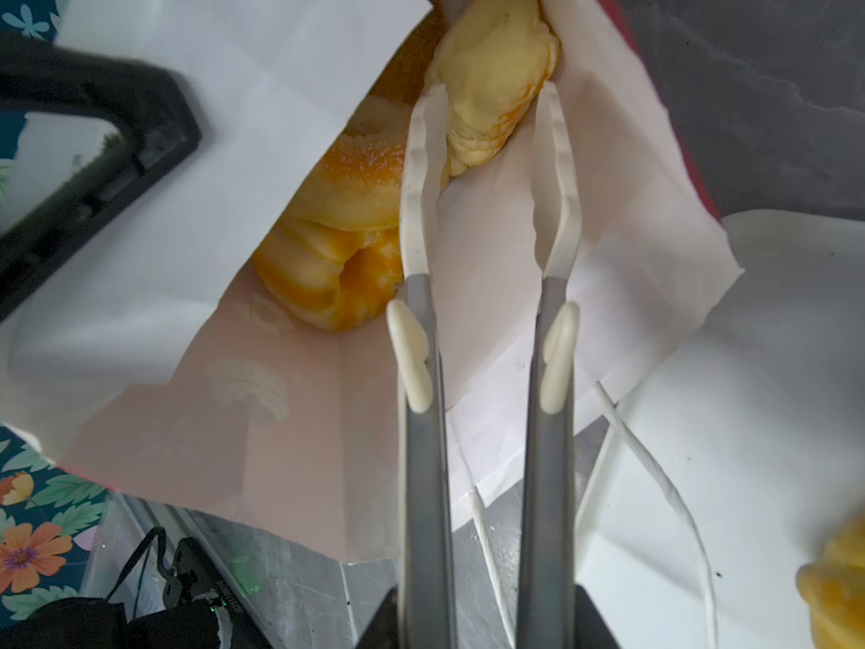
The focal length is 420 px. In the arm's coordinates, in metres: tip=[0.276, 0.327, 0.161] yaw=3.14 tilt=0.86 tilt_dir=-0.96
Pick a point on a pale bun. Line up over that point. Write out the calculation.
Pale bun: pixel (489, 76)
Spot straight below the gripper: (479, 606)
Error right in the picture ≈ -0.015 m (measured parallel to the ground, though from here the point appears right of the landing spot)
Error up in the picture ≈ 0.164 m
Picture right, in the arm's axes = (cos(yaw), sin(yaw)) = (cos(3.14), sin(3.14)) = (-1.000, 0.002)
Picture up, in the arm's axes = (-sin(yaw), cos(yaw)) = (-0.002, -1.000)
Move = error right × picture right + error up × picture up = -0.015 × (-1.000, 0.002) + 0.164 × (-0.002, -1.000) = (0.015, -0.164) m
Target = tip + move = (0.276, 0.327) + (0.015, -0.164) = (0.291, 0.163) m
Length of the move = √(0.015² + (-0.164)²) = 0.165 m
Already lined up (within 0.02 m)? 0.165 ≥ 0.02, so no
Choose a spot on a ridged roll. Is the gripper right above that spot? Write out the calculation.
Ridged roll: pixel (328, 279)
Spot straight below the gripper: (479, 606)
Error right in the picture ≈ -0.128 m
Error up in the picture ≈ 0.119 m
Picture right, in the arm's axes = (cos(yaw), sin(yaw)) = (cos(3.14), sin(3.14)) = (-1.000, 0.002)
Picture up, in the arm's axes = (-sin(yaw), cos(yaw)) = (-0.002, -1.000)
Move = error right × picture right + error up × picture up = -0.128 × (-1.000, 0.002) + 0.119 × (-0.002, -1.000) = (0.128, -0.119) m
Target = tip + move = (0.276, 0.327) + (0.128, -0.119) = (0.404, 0.208) m
Length of the move = √(0.128² + (-0.119)²) = 0.175 m
Lined up (within 0.02 m)? 0.175 ≥ 0.02, so no
